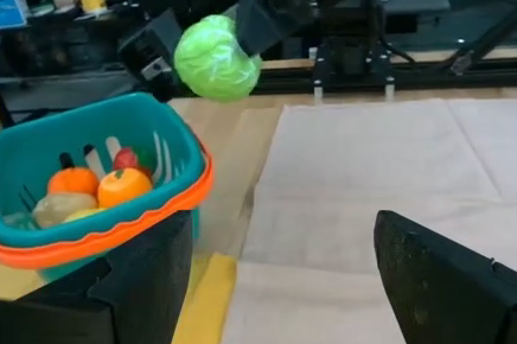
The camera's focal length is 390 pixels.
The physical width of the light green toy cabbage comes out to 3.4 cm.
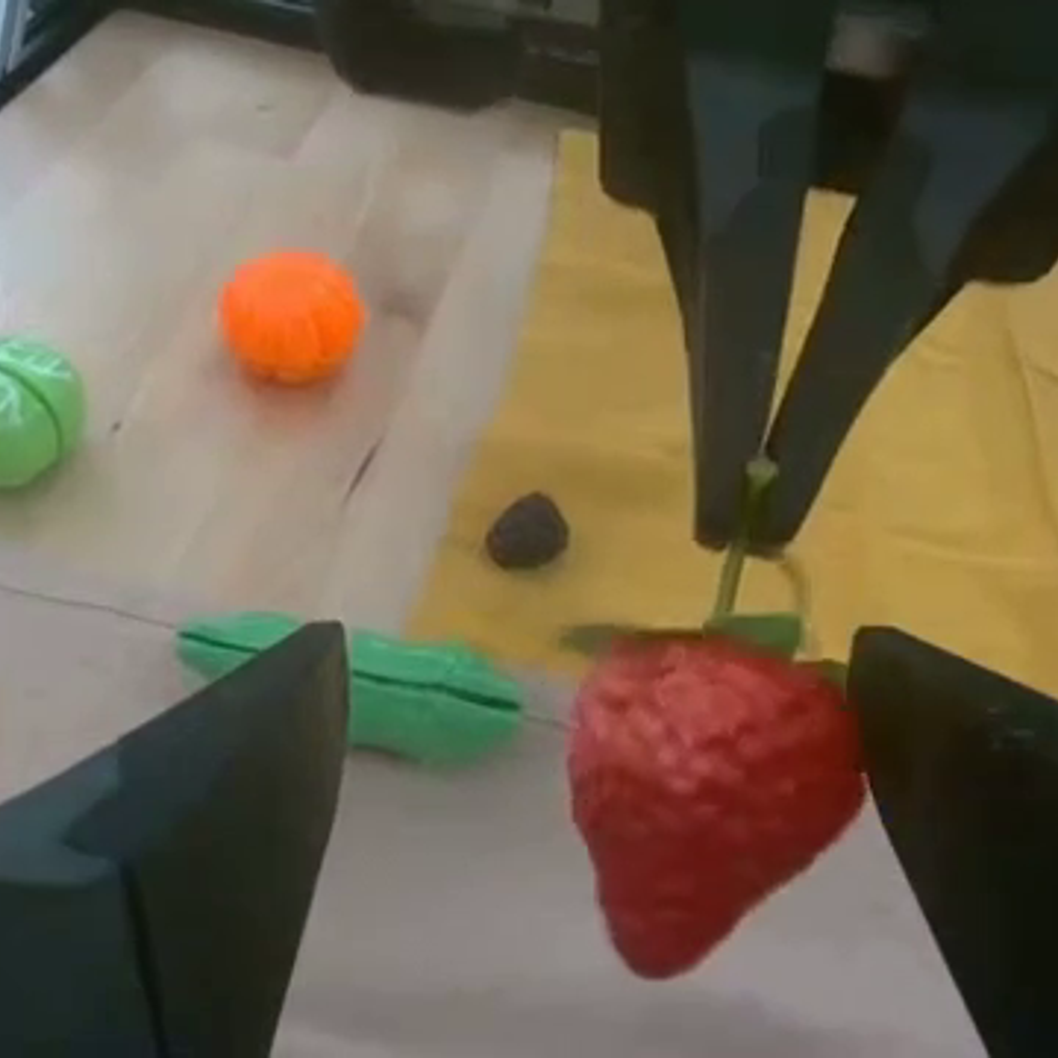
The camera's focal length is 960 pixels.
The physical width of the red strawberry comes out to 2.9 cm.
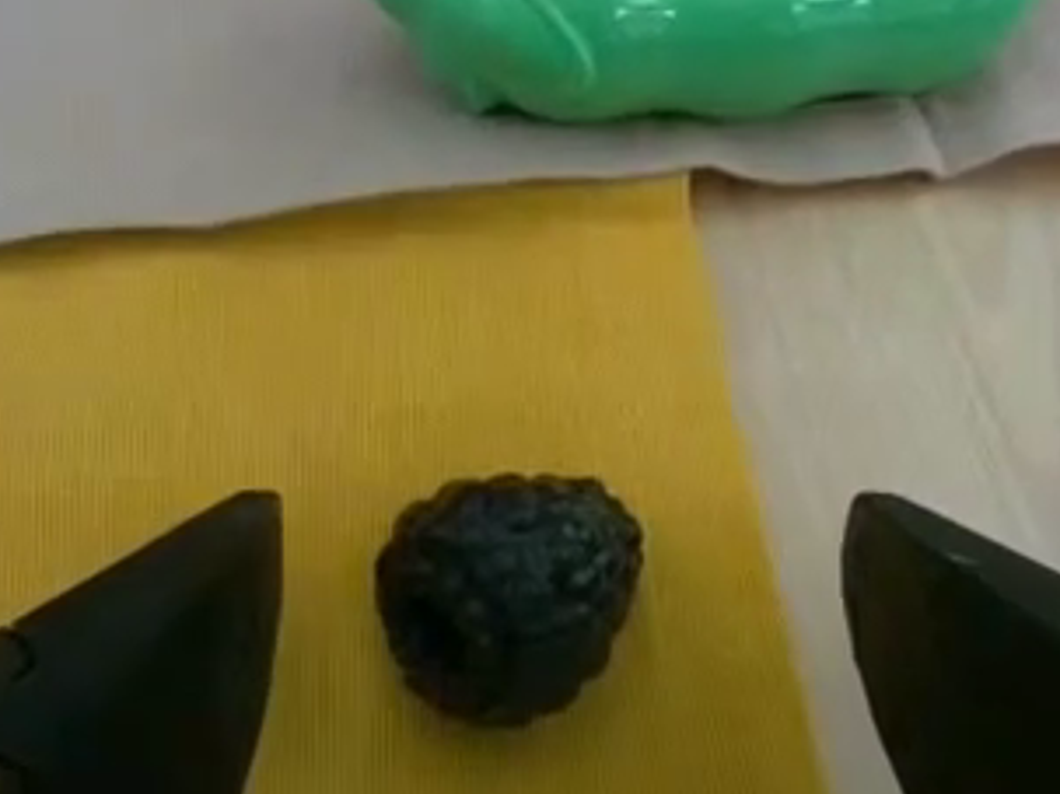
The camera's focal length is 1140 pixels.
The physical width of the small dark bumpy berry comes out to 2.4 cm.
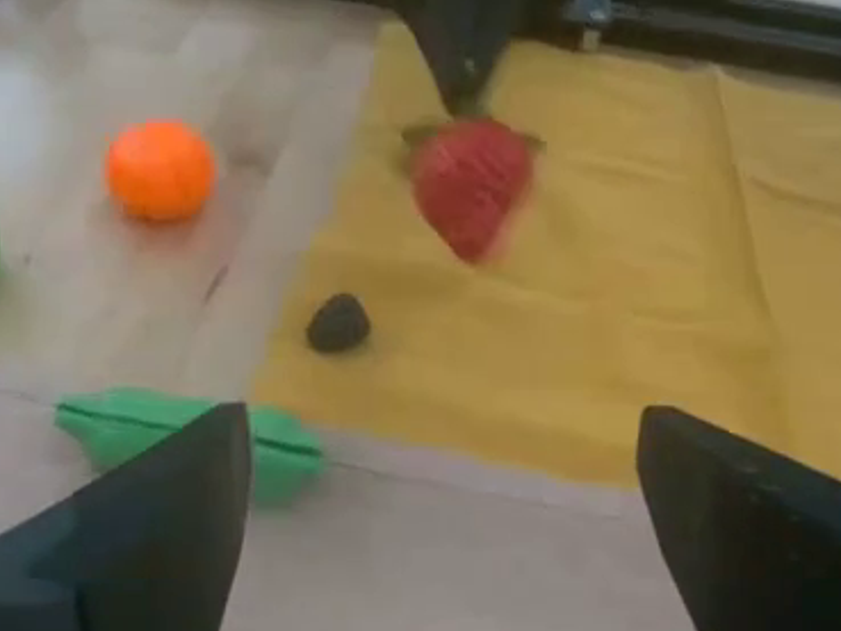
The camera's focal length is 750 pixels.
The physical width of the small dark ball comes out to 2.6 cm.
